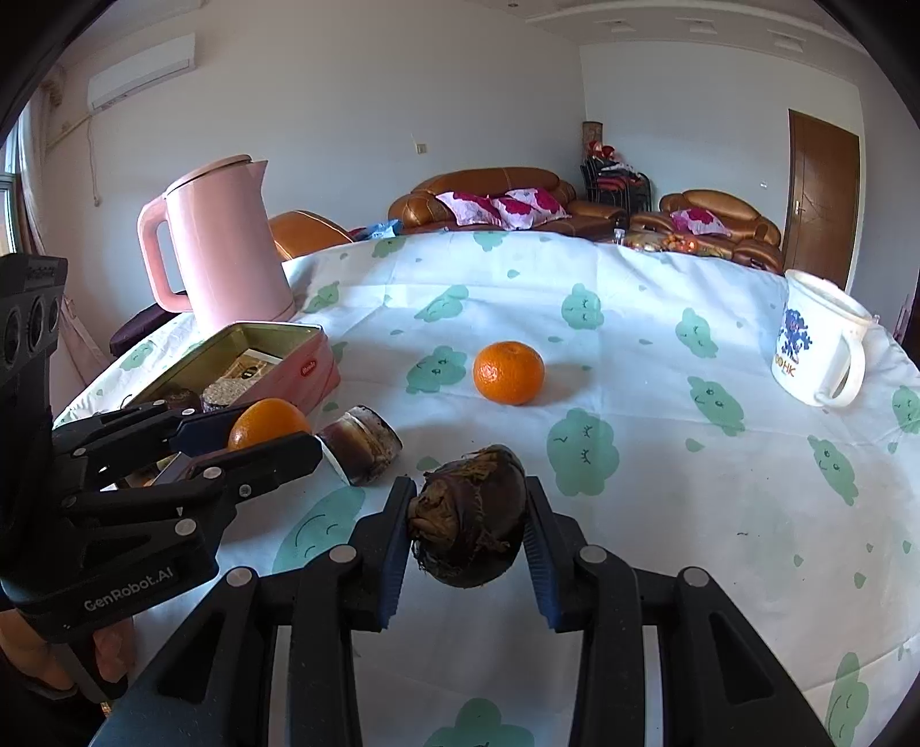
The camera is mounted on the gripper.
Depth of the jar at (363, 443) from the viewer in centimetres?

18.0 cm

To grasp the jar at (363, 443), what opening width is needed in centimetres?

3.6 cm

